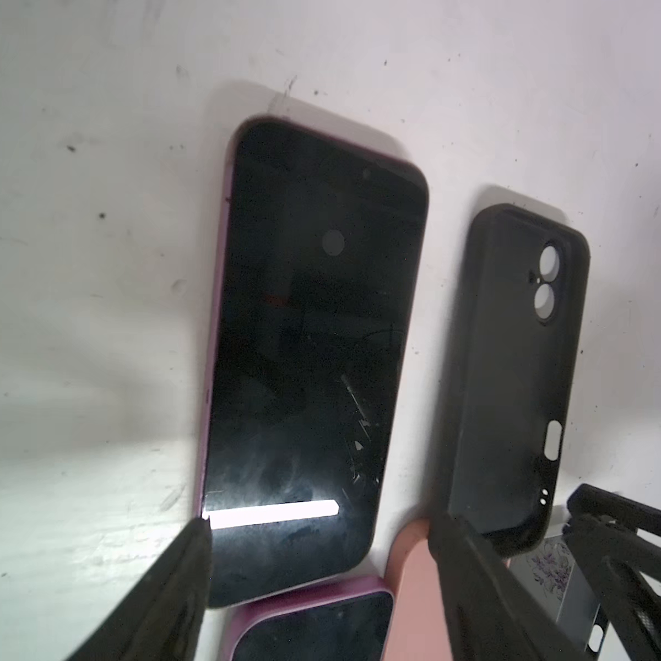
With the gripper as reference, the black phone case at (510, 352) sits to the right.
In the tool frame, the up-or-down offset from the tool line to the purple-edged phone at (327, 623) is 73 millimeters down.
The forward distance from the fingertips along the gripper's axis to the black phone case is 91 millimeters.
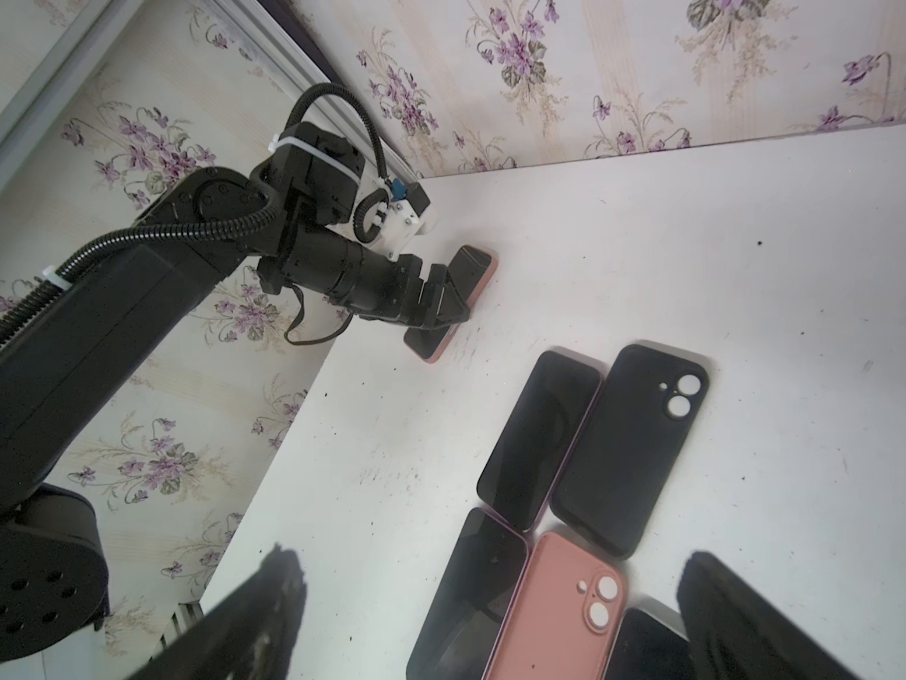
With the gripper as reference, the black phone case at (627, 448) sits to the right.
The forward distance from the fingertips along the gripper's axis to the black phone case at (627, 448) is 181 millimeters.
